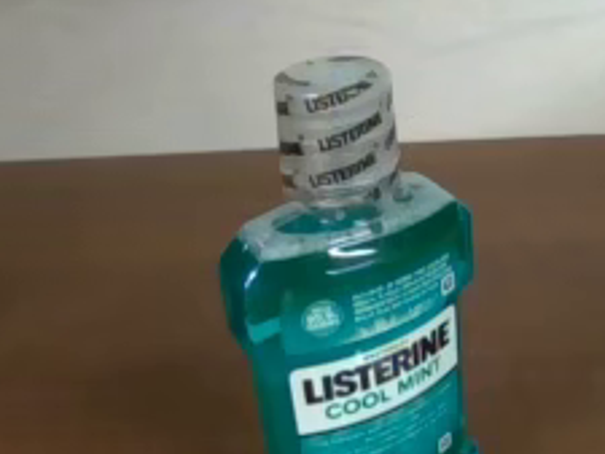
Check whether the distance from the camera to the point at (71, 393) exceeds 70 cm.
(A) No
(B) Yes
(A) No
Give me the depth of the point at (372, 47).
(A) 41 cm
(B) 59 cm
(B) 59 cm
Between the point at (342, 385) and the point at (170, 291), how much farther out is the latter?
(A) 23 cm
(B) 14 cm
(A) 23 cm
